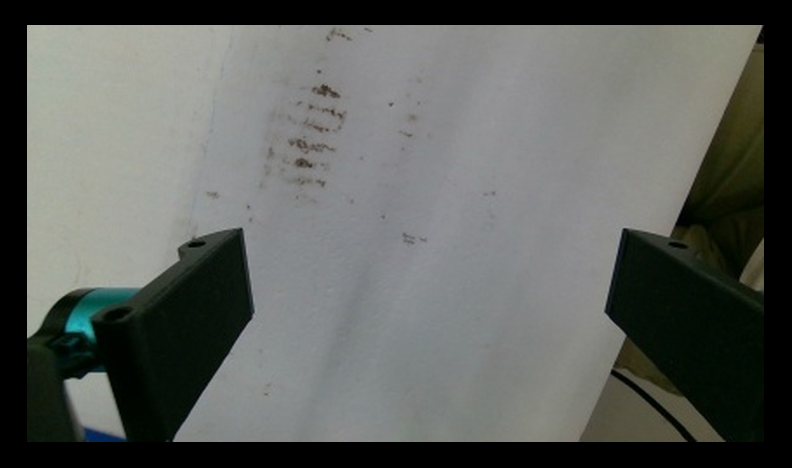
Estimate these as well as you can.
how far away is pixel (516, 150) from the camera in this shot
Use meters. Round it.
0.23

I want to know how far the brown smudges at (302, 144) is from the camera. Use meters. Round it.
0.23

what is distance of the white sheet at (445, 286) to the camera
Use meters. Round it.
0.25

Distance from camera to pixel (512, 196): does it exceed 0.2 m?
yes

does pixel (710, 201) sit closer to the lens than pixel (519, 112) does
no

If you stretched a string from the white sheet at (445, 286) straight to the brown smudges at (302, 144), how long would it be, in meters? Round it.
0.13

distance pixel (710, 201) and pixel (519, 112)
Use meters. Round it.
0.30

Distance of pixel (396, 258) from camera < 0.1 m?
no

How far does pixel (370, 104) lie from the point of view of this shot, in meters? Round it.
0.23

